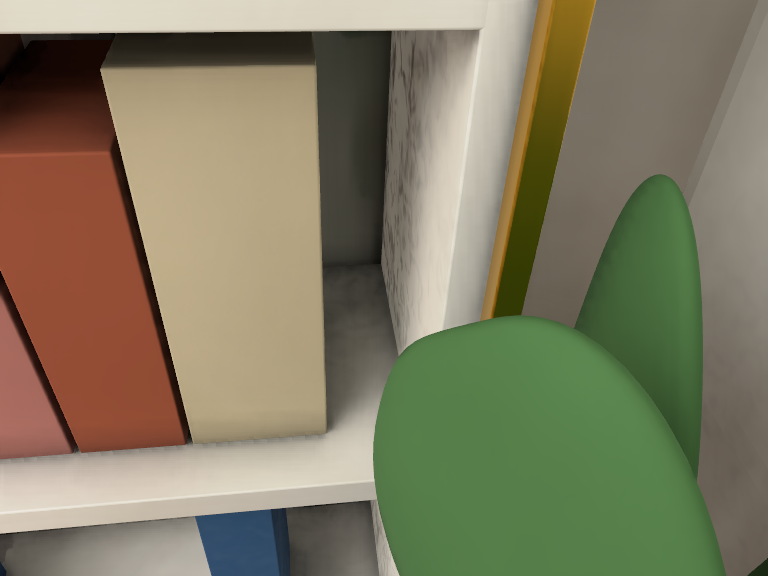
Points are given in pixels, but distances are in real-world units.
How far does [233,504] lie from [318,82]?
0.38 metres

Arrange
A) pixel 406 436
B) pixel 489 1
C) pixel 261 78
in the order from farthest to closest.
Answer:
pixel 261 78 > pixel 489 1 > pixel 406 436

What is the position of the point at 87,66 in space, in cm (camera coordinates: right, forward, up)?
(-20.8, 47.3, 15.5)

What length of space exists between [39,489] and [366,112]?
430 mm

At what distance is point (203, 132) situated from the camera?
38.7 cm

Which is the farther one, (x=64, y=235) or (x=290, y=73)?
(x=64, y=235)

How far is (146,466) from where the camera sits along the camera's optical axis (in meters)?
0.56

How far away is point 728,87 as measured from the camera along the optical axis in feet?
1.99

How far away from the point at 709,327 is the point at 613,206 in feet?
1.92

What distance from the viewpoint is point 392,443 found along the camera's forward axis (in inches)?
9.95

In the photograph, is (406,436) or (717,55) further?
(717,55)

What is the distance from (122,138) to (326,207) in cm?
33.7

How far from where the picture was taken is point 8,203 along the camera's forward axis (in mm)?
402

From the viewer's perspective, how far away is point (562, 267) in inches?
50.68

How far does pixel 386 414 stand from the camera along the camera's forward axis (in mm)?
256

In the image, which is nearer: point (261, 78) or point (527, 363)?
point (527, 363)

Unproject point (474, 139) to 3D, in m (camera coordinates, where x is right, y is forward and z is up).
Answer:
(0.048, 0.355, 0.078)

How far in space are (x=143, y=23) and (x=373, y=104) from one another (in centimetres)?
36.0

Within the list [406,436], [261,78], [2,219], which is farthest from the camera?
[2,219]

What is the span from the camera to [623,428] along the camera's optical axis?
0.17 meters

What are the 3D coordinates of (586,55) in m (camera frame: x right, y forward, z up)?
(0.302, 1.007, 0.347)

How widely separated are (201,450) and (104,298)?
17.7cm

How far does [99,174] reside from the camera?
1.302ft
